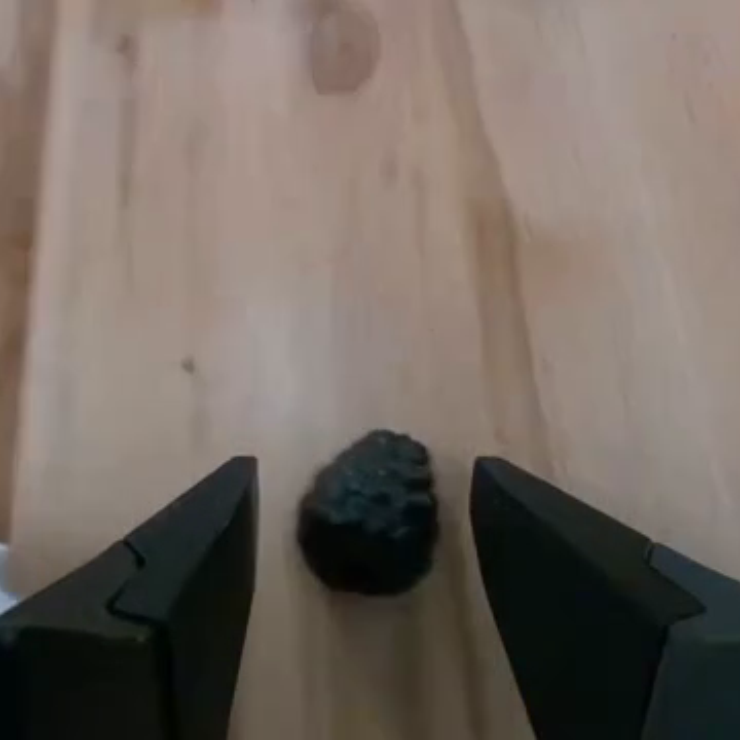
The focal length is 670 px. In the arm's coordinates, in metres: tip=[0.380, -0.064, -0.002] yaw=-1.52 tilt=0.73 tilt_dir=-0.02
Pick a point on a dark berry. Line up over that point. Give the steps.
Dark berry: at (371, 512)
Where the gripper would land: (378, 492)
Error right in the image ≈ -0.002 m
Error up in the image ≈ -0.004 m
Image right, in the arm's axes = (cos(yaw), sin(yaw)) = (cos(-1.52), sin(-1.52)) = (0.051, -0.999)
Image up, in the arm's axes = (-sin(yaw), cos(yaw)) = (0.999, 0.051)
Move = error right * image right + error up * image up = -0.002 * (0.051, -0.999) + (-0.004) * (0.999, 0.051) = (-0.004, 0.002) m
Target = tip + move = (0.380, -0.064) + (-0.004, 0.002) = (0.376, -0.062) m
Length of the move = sqrt((-0.004)^2 + 0.002^2) = 0.004 m
Lined up before the move (within 0.02 m)? 0.004 < 0.02, so yes
